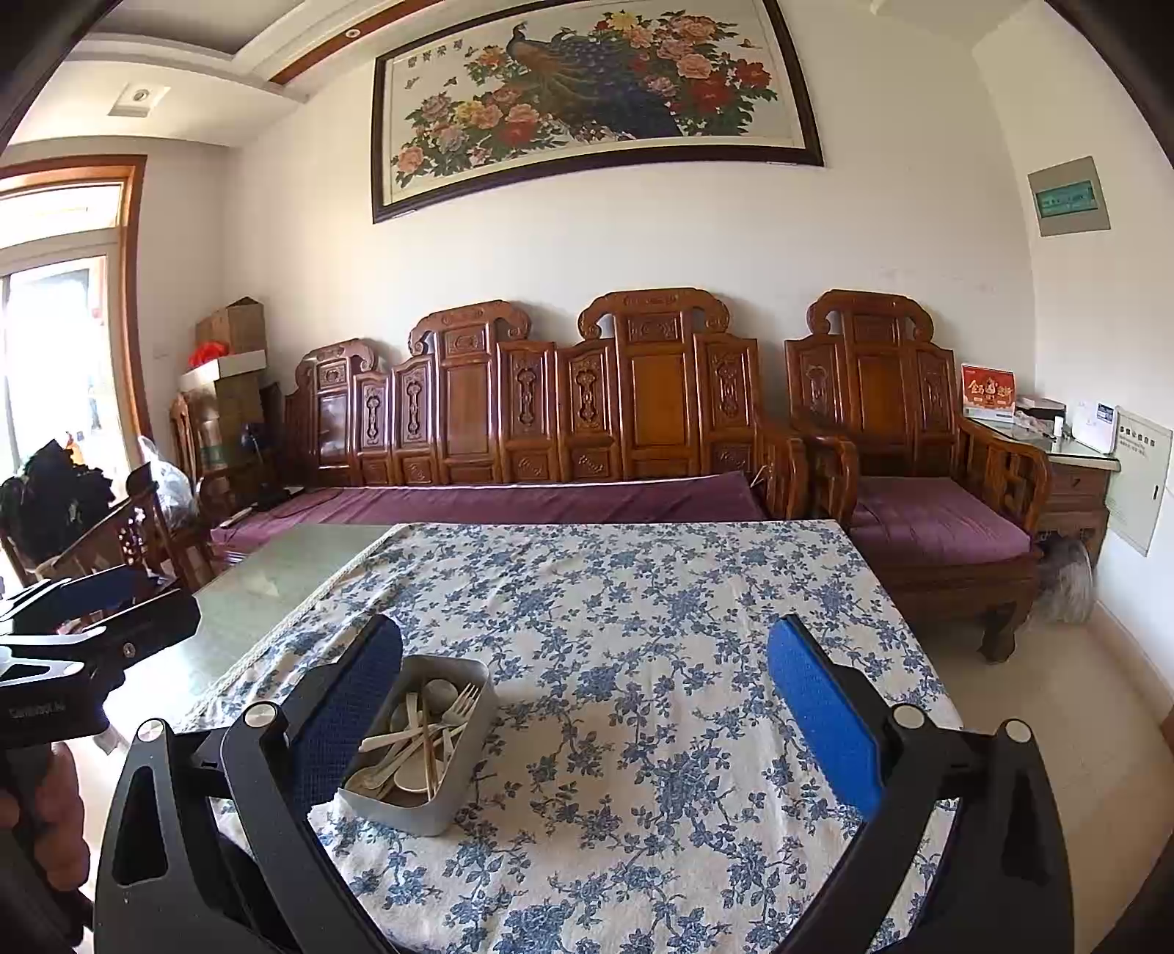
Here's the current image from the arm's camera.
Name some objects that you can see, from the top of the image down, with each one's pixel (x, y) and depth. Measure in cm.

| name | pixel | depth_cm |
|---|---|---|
| cardboard box | [240, 325] | 166.8 |
| cardboard box | [208, 372] | 149.9 |
| wooden sofa | [657, 384] | 149.6 |
| cardboard box | [219, 409] | 155.6 |
| wooden armchair | [944, 509] | 98.8 |
| fork | [458, 714] | 45.1 |
| blue floral tablecloth | [644, 784] | 36.4 |
| gray plastic container | [419, 816] | 29.5 |

